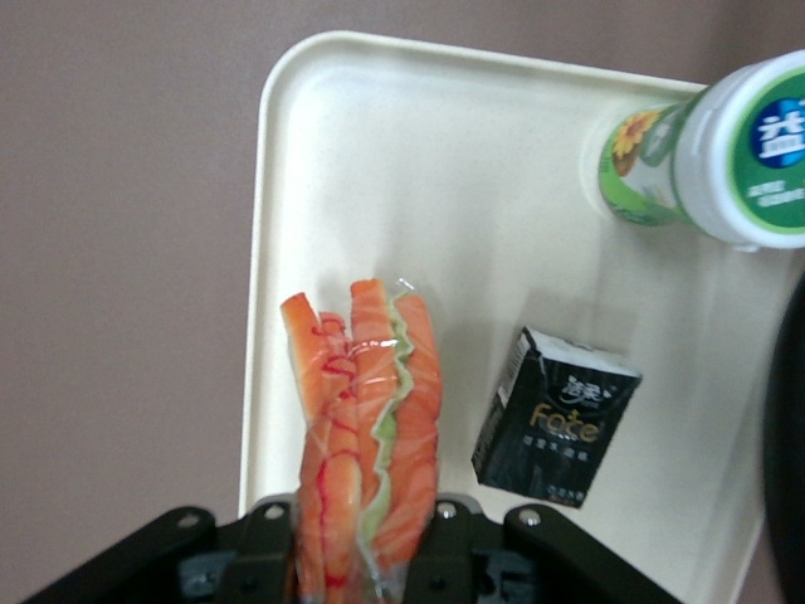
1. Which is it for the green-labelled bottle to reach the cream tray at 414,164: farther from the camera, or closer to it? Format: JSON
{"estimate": "farther"}
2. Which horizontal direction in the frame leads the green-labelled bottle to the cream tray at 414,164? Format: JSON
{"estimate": "left"}
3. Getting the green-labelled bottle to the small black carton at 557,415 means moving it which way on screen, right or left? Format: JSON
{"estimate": "left"}
